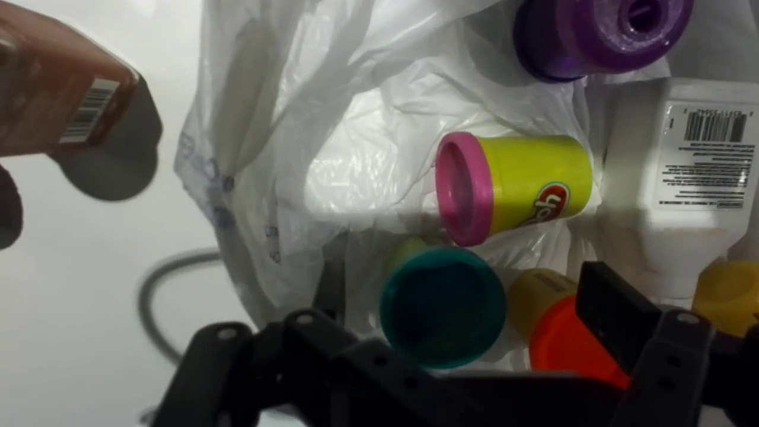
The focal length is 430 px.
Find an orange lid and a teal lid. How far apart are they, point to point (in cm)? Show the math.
Orange lid: pixel (565, 347), depth: about 18.0 cm
Teal lid: pixel (443, 297), depth: about 17.5 cm
Gap in the image plane: about 5.6 cm
Depth gap = 18.0 - 17.5 = 0.5 cm
Straight-line distance = sqrt(gap in the image plane^2 + depth gap^2) = sqrt(5.6^2 + 0.5^2) = 5.6 cm
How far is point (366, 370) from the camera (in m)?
0.088
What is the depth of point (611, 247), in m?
0.214
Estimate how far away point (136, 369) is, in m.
0.231
